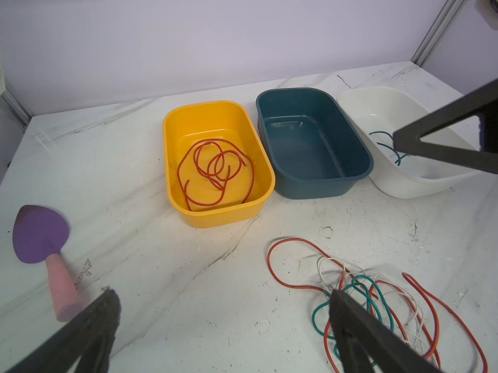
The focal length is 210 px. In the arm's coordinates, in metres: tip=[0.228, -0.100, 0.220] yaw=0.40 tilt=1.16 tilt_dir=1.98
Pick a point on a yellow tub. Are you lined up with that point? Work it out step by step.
Yellow tub: pixel (218, 119)
Spot straight below the gripper: (228, 347)
Gap right in the image ~ -0.016 m
Gap up in the image ~ 0.370 m
Image right, in the arm's axes = (cos(yaw), sin(yaw)) = (cos(0.40), sin(0.40)) = (0.921, 0.389)
Image up, in the arm's axes = (-sin(yaw), cos(yaw)) = (-0.389, 0.921)
Move = gap right * image right + gap up * image up = -0.016 * (0.921, 0.389) + 0.370 * (-0.389, 0.921) = (-0.159, 0.335) m
Goal = tip + move = (0.228, -0.100) + (-0.159, 0.335) = (0.069, 0.235) m
Length of the move = sqrt((-0.159)**2 + 0.335**2) = 0.371 m
Lined up (within 0.02 m)? 0.371 >= 0.02, so no
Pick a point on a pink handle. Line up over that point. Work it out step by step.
Pink handle: pixel (64, 296)
Spot straight below the gripper: (228, 347)
Gap right in the image ~ -0.197 m
Gap up in the image ~ 0.046 m
Image right, in the arm's axes = (cos(yaw), sin(yaw)) = (cos(0.40), sin(0.40)) = (0.921, 0.389)
Image up, in the arm's axes = (-sin(yaw), cos(yaw)) = (-0.389, 0.921)
Move = gap right * image right + gap up * image up = -0.197 * (0.921, 0.389) + 0.046 * (-0.389, 0.921) = (-0.199, -0.034) m
Goal = tip + move = (0.228, -0.100) + (-0.199, -0.034) = (0.029, -0.134) m
Length of the move = sqrt((-0.199)**2 + (-0.034)**2) = 0.202 m
Already lined up (within 0.02 m)? 0.202 >= 0.02, so no
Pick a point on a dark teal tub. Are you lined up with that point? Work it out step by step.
Dark teal tub: pixel (317, 153)
Spot straight below the gripper: (228, 347)
Gap right in the image ~ 0.189 m
Gap up in the image ~ 0.300 m
Image right, in the arm's axes = (cos(yaw), sin(yaw)) = (cos(0.40), sin(0.40)) = (0.921, 0.389)
Image up, in the arm's axes = (-sin(yaw), cos(yaw)) = (-0.389, 0.921)
Move = gap right * image right + gap up * image up = 0.189 * (0.921, 0.389) + 0.300 * (-0.389, 0.921) = (0.057, 0.350) m
Goal = tip + move = (0.228, -0.100) + (0.057, 0.350) = (0.285, 0.250) m
Length of the move = sqrt(0.057**2 + 0.350**2) = 0.355 m
Lined up (within 0.02 m)? 0.355 >= 0.02, so no
